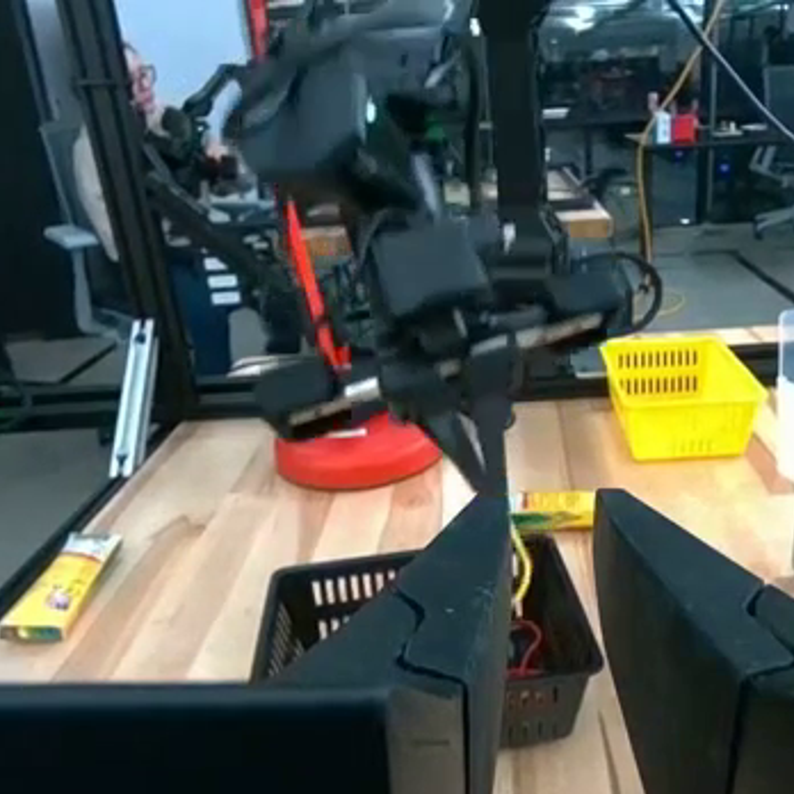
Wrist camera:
[request] Break down the path from the hand to the black basket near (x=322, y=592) into its three gripper-frame parts. In cm, please. No need to be exact. Don't use digits.
[reply] ten centimetres left; eighteen centimetres down; twenty-five centimetres forward
